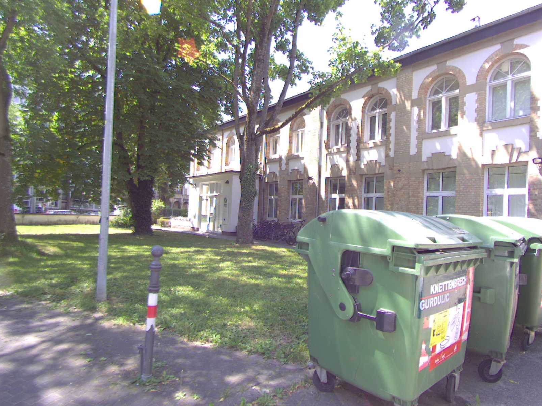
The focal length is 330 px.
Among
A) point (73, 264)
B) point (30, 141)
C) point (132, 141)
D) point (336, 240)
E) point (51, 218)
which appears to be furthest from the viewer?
point (51, 218)

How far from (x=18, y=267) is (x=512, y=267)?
7.87m

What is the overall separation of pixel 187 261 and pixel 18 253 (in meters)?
4.22

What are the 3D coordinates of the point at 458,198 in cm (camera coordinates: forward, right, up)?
(1180, 665, 15)

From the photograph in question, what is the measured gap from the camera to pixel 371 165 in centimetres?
1457

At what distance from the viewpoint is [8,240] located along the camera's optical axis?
8.91 m

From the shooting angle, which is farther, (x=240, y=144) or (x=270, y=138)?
(x=270, y=138)

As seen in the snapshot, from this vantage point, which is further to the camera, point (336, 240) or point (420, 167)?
point (420, 167)

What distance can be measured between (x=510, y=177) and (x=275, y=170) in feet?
38.6

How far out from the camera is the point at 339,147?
636 inches

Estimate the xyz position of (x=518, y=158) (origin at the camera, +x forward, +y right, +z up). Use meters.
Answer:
(10.46, 7.77, 1.33)

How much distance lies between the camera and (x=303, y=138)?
18134mm

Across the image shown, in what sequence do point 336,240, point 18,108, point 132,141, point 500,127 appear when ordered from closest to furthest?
point 336,240 < point 500,127 < point 18,108 < point 132,141

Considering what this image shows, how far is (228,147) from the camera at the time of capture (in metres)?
25.0

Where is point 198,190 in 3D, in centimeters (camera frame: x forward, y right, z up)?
(2345, -507, 86)

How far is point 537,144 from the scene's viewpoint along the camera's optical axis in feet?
33.2

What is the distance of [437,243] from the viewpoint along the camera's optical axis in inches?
88.8

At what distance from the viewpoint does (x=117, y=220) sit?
2446cm

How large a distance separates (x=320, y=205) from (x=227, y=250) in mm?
8219

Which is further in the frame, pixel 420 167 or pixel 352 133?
pixel 352 133

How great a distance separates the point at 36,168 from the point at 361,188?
1359 centimetres

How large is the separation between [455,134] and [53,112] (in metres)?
17.5

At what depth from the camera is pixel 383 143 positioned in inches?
562
